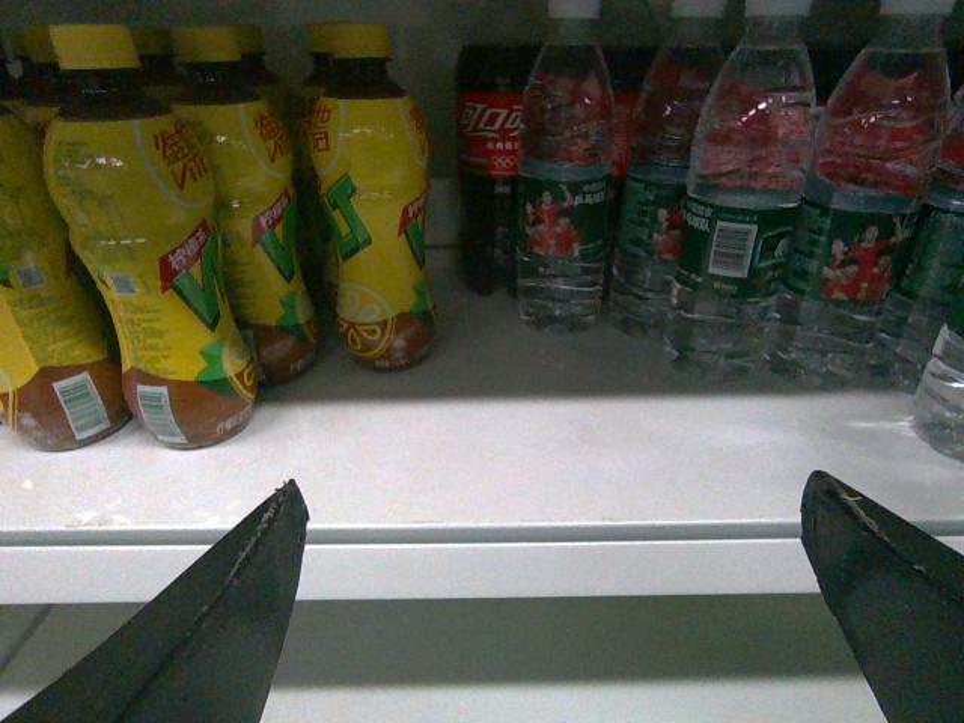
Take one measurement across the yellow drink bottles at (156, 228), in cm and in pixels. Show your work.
True span ≈ 6.3 cm
Edge pixels: (79, 256), (214, 207)
Span in pixels = √((214 − 79)² + (256 − 207)²) = 144 px
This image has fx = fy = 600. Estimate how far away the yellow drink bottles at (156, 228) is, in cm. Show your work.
Distance from the camera = focal length × true span / span in pixels = 600 × 6.3 / 144 = 26.2 cm
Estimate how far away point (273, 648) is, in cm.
8.6
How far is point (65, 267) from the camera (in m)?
0.293
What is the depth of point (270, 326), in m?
0.367
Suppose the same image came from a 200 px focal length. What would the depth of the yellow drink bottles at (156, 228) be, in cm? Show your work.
Distance from the camera = focal length × true span / span in pixels = 200 × 6.3 / 144 = 8.8 cm
